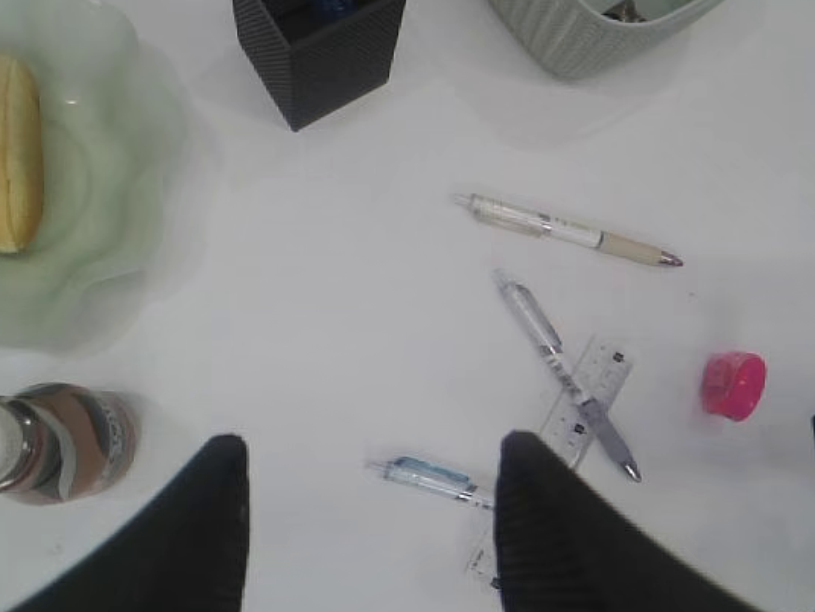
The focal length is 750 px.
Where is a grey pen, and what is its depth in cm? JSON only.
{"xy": [520, 300], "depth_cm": 45.2}
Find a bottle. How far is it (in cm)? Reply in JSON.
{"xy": [55, 443], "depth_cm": 31.5}
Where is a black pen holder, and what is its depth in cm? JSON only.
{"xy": [315, 63], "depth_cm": 39.5}
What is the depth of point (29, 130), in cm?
41.9
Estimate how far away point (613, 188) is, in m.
0.48
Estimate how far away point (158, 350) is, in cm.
44.1
